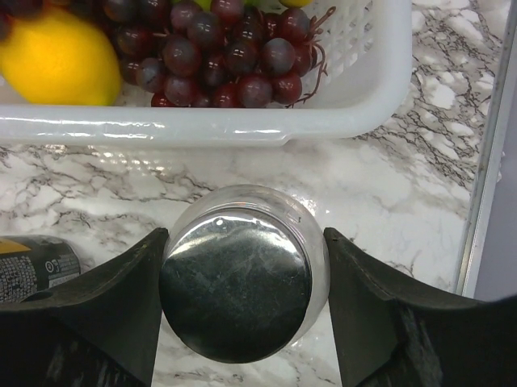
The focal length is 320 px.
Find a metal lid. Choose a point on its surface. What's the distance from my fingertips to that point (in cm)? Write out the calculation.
Where the fingertips would meet: pixel (247, 237), depth ≈ 14.9 cm
Metal lid: pixel (236, 281), depth ≈ 10.8 cm
Forward = object depth - fingertip depth = 10.8 - 14.9 = -4.1 cm
Right of the fingertips ≈ -0.2 cm
Down from the fingertips ≈ 1.0 cm
Total distance = sqrt(forward^2 + right^2 + down^2) = sqrt((-4.1)^2 + (-0.2)^2 + 1.0^2) = 4.2 cm
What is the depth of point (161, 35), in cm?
19.2
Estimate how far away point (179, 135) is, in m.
0.14
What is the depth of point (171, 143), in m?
0.14
